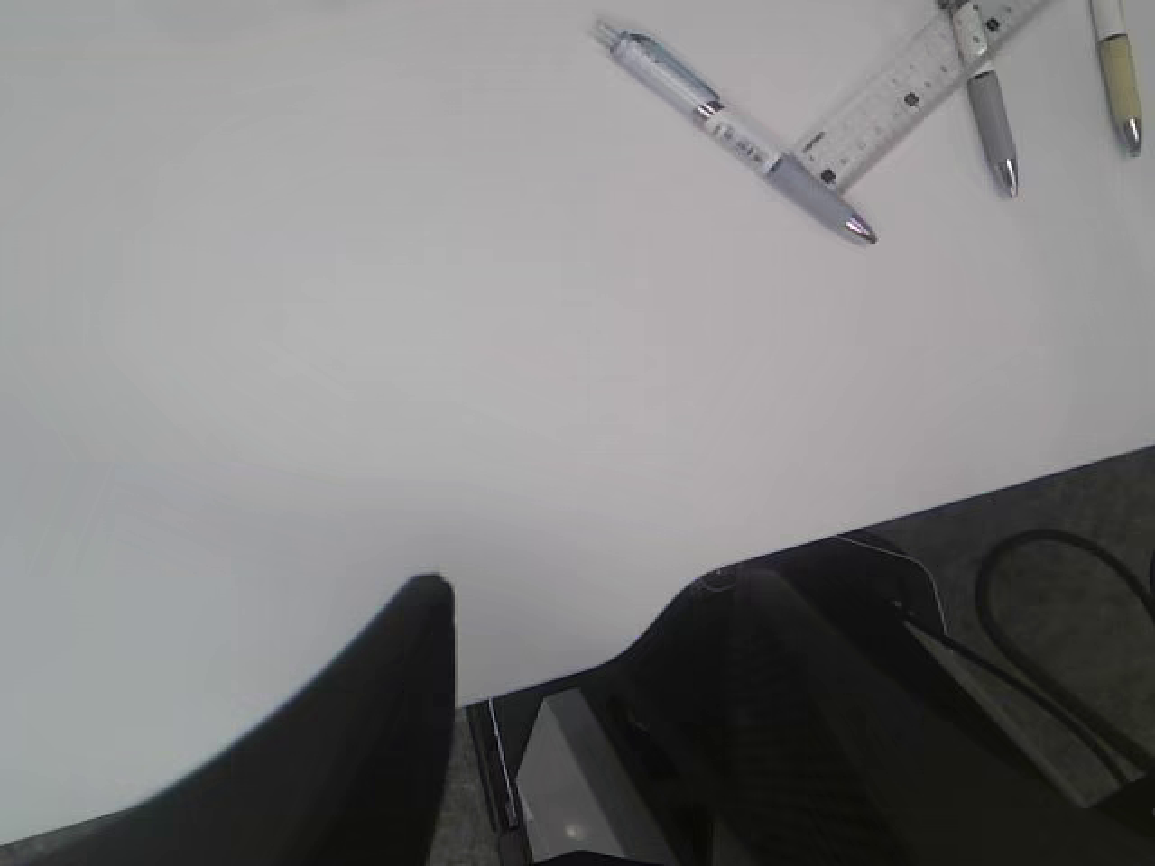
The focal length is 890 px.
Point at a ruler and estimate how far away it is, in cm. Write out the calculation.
Position in the image: (928, 71)
Opposite edges: (899, 52), (943, 100)
Apparent size = √((943 - 899)² + (100 - 52)²) = 65 px
Actual size ≈ 2.8 cm
Depth = focal length × actual size / apparent size = 890 × 2.8 / 65 = 38.3 cm
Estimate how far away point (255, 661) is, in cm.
33.8
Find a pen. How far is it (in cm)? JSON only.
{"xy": [639, 55], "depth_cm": 36.9}
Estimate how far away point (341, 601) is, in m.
0.345
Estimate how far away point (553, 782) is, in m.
0.909
